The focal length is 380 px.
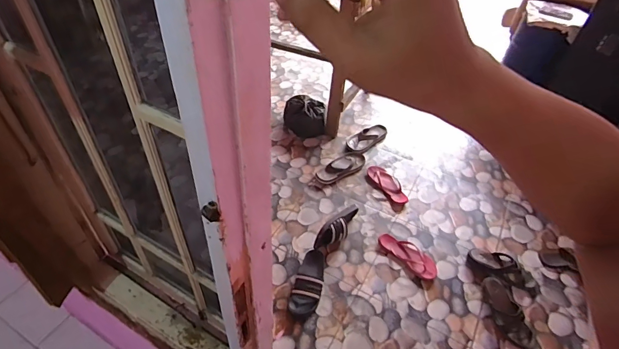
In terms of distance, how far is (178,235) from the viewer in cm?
80.1

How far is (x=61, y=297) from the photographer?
102.9cm

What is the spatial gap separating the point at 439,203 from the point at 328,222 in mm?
537

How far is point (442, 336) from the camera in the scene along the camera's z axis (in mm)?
1304

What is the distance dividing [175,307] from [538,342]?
1.178 metres

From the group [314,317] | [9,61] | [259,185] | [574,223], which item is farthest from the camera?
[314,317]

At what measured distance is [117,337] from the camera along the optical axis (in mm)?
1572

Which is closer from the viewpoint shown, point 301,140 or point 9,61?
point 9,61

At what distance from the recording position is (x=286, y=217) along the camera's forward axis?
161.3 cm

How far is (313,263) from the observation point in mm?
1455

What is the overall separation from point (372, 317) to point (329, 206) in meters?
0.500

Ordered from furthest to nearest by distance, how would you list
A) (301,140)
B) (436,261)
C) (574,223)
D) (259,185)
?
(301,140), (436,261), (259,185), (574,223)

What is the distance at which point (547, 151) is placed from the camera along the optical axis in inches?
12.03

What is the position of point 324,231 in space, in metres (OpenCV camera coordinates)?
(0.058, 0.235, 1.548)

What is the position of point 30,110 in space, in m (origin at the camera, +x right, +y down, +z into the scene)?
(-0.607, -0.138, 0.803)

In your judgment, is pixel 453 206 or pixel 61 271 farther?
pixel 453 206

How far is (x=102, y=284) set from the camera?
45.84 inches

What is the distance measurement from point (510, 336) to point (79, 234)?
1421 millimetres

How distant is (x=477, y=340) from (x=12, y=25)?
1.509 m

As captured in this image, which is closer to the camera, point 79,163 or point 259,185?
point 259,185

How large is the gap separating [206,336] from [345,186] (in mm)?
936

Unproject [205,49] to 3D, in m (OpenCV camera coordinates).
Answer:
(-0.086, -0.102, 0.313)

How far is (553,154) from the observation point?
0.304 meters
